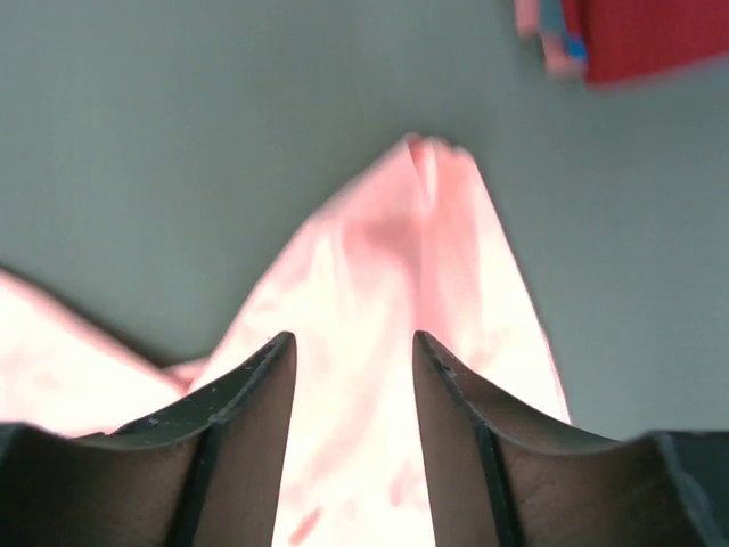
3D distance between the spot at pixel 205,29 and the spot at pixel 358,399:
226 mm
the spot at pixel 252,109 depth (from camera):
249 mm
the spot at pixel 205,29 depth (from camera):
242 mm
